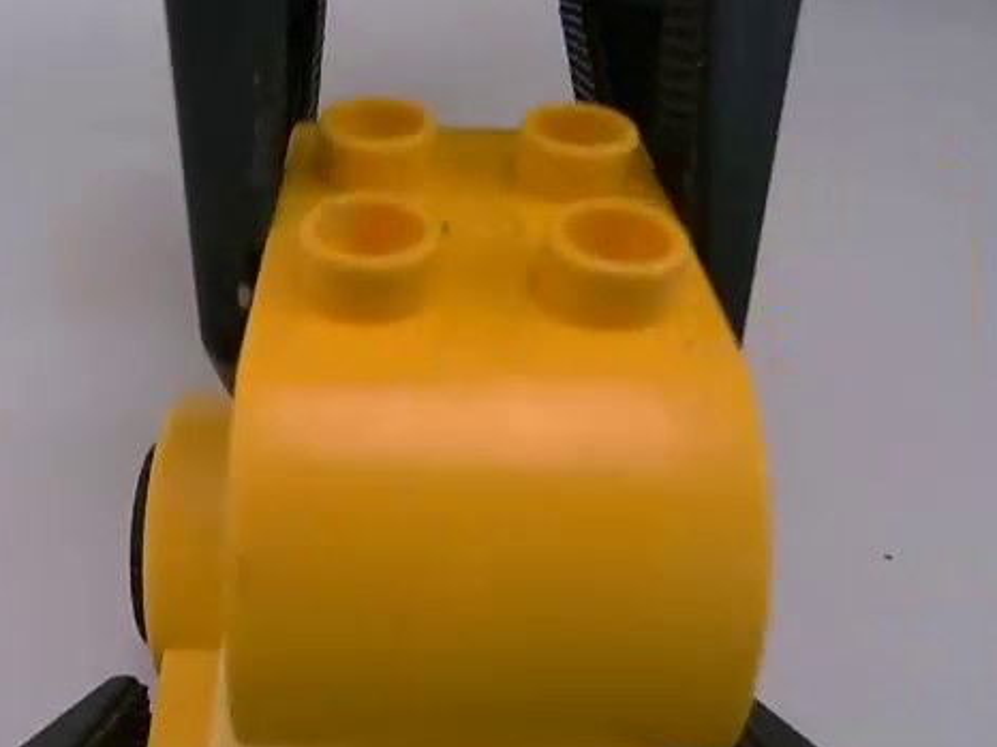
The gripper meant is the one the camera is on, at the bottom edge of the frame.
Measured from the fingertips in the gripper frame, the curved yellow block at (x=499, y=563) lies 5 mm right, 42 mm up and 28 mm back.
